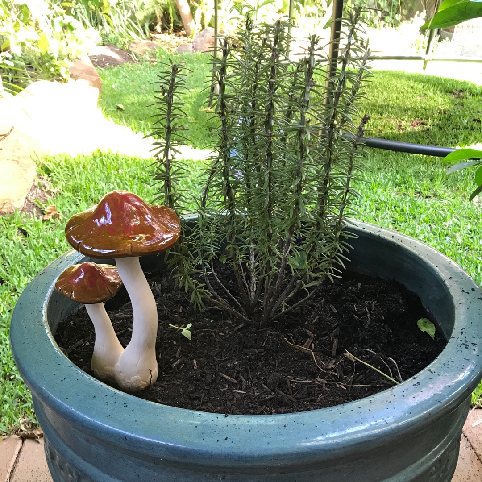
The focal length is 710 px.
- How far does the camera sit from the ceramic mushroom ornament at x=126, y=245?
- Roughly 762 millimeters.
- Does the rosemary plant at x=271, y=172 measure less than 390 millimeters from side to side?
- Yes.
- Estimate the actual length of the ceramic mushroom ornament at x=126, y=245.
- Roughly 220 millimeters.
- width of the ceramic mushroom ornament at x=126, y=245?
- Roughly 113 millimeters.
